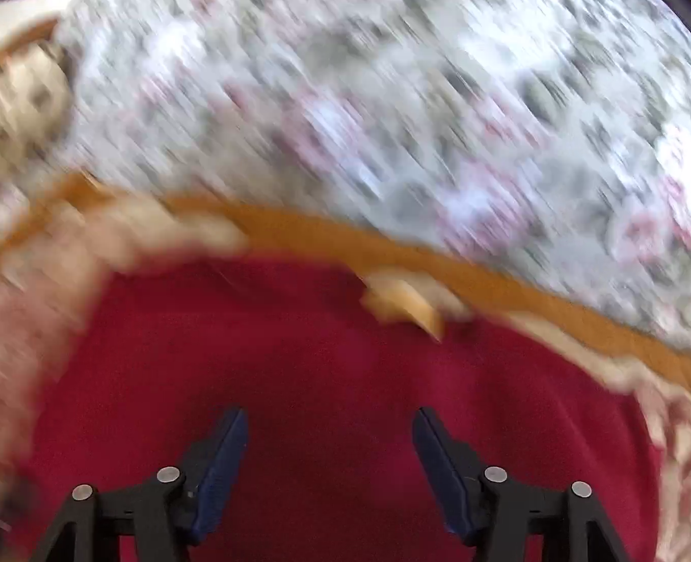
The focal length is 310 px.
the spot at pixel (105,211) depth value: 29.9 cm
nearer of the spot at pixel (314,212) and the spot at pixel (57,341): The spot at pixel (57,341)
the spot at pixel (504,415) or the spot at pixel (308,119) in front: The spot at pixel (504,415)
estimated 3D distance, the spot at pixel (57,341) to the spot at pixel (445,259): 34.0 cm
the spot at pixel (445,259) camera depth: 26.6 cm
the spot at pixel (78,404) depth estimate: 13.3 cm
